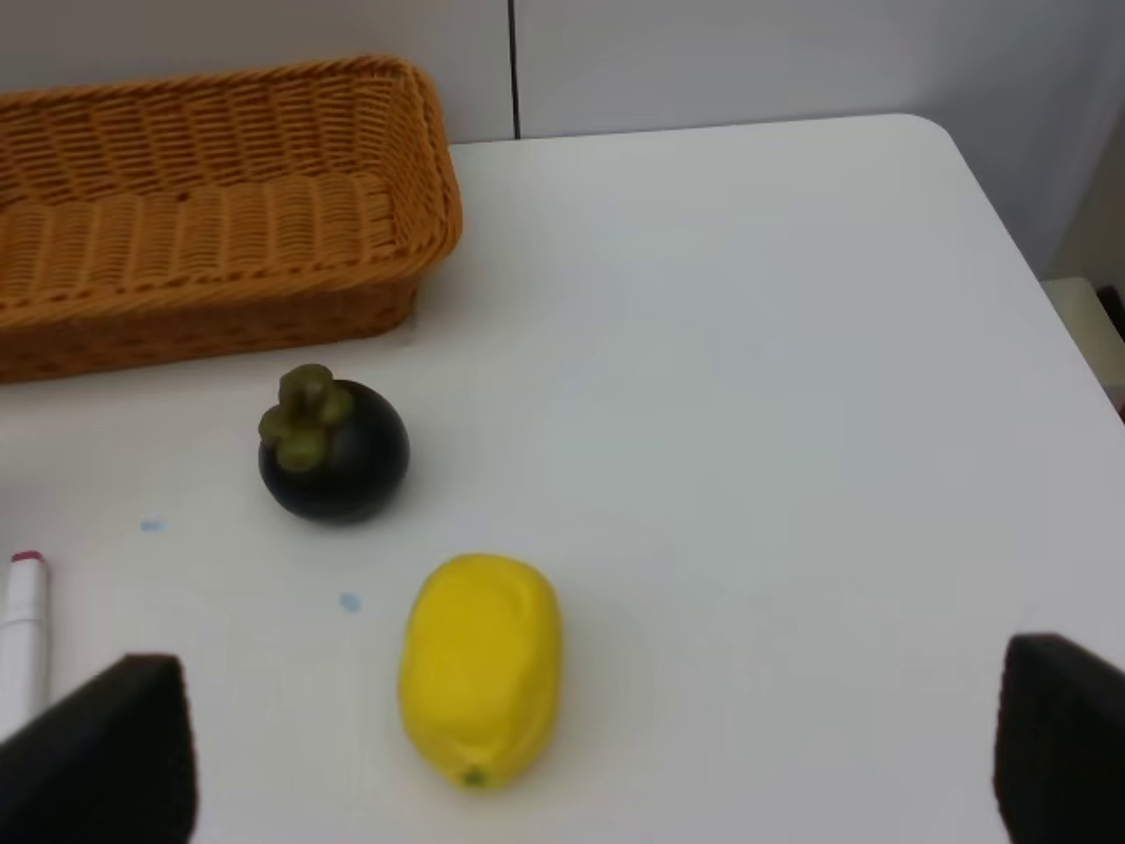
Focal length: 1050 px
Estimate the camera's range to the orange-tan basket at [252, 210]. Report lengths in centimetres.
61.1 cm.
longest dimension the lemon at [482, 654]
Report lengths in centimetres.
8.1 cm.
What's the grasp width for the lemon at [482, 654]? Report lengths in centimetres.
5.5 cm.
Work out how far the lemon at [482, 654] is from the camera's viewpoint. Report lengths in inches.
14.3 in.
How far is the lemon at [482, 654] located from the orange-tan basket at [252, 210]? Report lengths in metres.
0.353 m.
